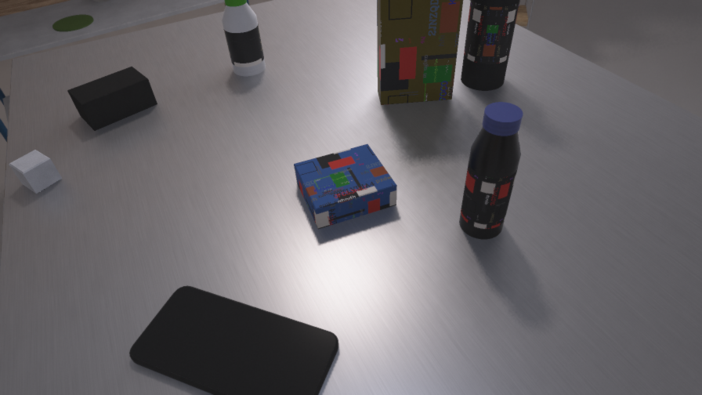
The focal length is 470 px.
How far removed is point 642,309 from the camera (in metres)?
0.391

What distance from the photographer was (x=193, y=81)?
2.329 ft

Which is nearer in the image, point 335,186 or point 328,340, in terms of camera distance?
point 328,340

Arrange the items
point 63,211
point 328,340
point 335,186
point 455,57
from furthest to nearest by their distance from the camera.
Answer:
point 455,57
point 63,211
point 335,186
point 328,340

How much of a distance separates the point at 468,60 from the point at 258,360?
0.475 metres

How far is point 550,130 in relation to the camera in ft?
1.898

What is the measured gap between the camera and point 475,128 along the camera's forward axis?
589 millimetres

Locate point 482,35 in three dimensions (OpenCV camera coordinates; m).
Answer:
(0.168, -0.207, 0.603)

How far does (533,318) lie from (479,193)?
0.114 m

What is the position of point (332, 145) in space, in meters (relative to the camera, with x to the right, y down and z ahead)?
(-0.022, -0.064, 0.576)

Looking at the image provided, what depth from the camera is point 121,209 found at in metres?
0.509

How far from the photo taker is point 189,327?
1.275 feet

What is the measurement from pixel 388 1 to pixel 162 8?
964 mm

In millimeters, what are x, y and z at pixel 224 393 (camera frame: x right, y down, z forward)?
(-93, 144, 346)

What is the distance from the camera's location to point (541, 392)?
345 mm

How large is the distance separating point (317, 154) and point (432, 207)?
0.517 feet

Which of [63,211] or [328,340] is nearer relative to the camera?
[328,340]

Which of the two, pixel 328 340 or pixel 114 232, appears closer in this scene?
pixel 328 340

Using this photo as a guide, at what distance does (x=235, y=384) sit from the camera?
0.351 meters

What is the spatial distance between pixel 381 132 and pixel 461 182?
128 millimetres

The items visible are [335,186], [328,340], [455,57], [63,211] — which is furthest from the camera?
[455,57]

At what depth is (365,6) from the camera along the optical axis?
891 mm

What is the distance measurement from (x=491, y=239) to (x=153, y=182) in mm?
377
